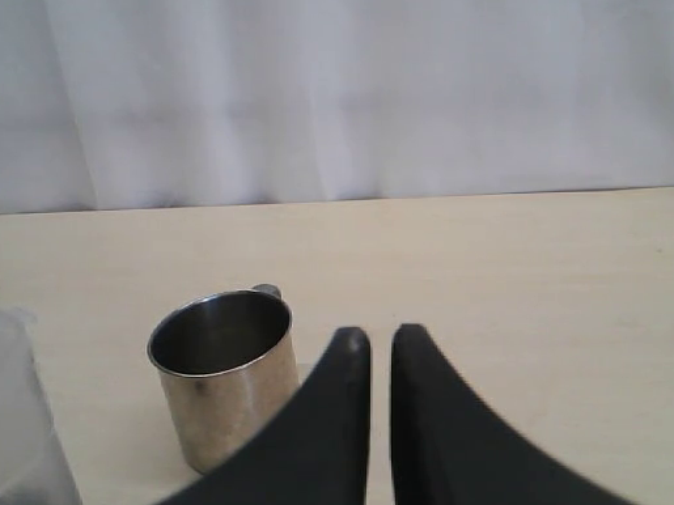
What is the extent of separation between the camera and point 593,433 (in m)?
0.386

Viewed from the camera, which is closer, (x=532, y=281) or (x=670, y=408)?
(x=670, y=408)

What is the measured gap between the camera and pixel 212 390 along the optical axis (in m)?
0.355

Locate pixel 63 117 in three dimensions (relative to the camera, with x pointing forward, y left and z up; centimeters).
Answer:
(73.6, 30.7, 15.3)

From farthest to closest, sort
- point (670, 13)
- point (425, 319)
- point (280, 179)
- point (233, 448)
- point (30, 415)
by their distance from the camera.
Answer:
point (280, 179), point (670, 13), point (425, 319), point (233, 448), point (30, 415)

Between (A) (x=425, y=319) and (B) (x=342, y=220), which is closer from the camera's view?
(A) (x=425, y=319)

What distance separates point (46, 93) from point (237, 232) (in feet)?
0.872

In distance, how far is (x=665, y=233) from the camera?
59.1 centimetres

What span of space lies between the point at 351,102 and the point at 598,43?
251 millimetres

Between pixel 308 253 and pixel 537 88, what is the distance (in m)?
0.286

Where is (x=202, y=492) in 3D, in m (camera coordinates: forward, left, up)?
(0.066, 0.013, -0.024)

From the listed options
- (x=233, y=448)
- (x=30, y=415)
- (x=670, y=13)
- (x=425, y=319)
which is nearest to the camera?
(x=30, y=415)

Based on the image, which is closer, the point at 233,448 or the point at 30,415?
the point at 30,415

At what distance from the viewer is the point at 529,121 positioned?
66.4 centimetres

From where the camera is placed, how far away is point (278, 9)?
25.14 inches

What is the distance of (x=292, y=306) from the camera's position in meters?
0.548

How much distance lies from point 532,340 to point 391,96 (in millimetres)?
316

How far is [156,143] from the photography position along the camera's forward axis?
0.738 metres

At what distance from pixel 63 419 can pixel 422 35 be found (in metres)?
0.461

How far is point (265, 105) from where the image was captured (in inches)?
27.36

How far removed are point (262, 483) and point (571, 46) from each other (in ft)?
2.102

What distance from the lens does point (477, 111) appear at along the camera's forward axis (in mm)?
667

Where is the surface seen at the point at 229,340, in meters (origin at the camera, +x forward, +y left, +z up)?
(0.426, 0.070, -0.057)
